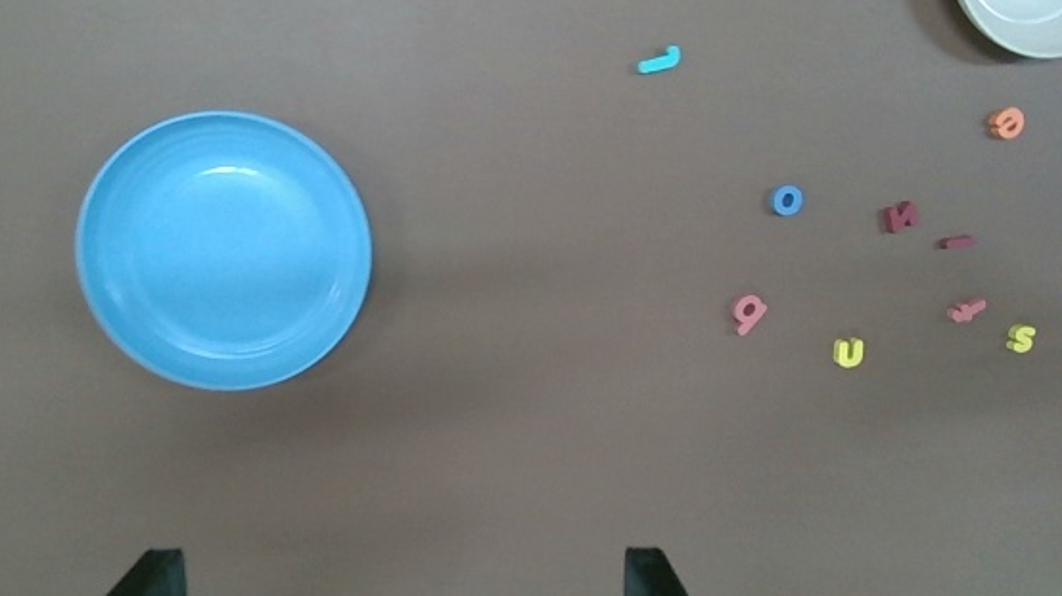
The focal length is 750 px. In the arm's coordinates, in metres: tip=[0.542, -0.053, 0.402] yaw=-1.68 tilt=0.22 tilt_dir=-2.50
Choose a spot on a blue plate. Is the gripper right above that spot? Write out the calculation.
Blue plate: pixel (223, 250)
Going straight down, the gripper lands at: (358, 242)
Error right in the picture ≈ -0.096 m
Error up in the picture ≈ -0.004 m
Picture right, in the arm's axes = (cos(yaw), sin(yaw)) = (cos(-1.68), sin(-1.68)) = (-0.109, -0.994)
Picture up, in the arm's axes = (-sin(yaw), cos(yaw)) = (0.994, -0.109)
Move = error right × picture right + error up × picture up = -0.096 × (-0.109, -0.994) + (-0.004) × (0.994, -0.109) = (0.006, 0.096) m
Goal = tip + move = (0.542, -0.053) + (0.006, 0.096) = (0.548, 0.043) m
Length of the move = √(0.006² + 0.096²) = 0.096 m
Lined up (within 0.02 m)? 0.096 ≥ 0.02, so no
